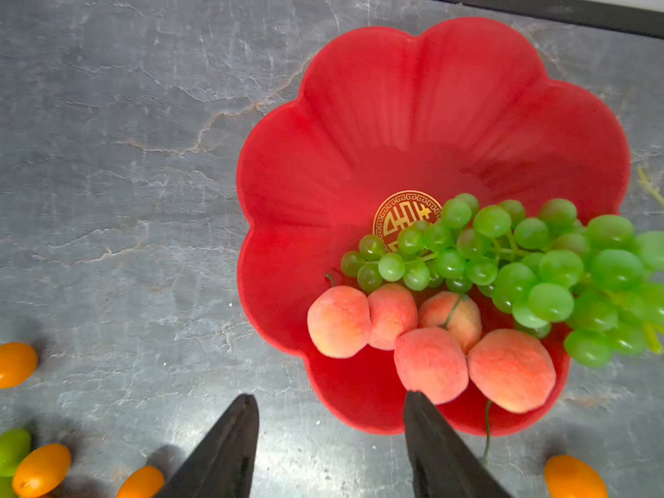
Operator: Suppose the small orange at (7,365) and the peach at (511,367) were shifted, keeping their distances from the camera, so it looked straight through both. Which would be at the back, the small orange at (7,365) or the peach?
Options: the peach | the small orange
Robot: the small orange
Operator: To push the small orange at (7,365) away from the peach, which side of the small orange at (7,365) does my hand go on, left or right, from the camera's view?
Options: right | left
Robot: right
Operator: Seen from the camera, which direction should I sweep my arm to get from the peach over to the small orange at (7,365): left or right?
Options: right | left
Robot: left
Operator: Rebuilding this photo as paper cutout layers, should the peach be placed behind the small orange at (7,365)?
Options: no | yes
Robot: no
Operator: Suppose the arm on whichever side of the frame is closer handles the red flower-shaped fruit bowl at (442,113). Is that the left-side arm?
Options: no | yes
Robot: no
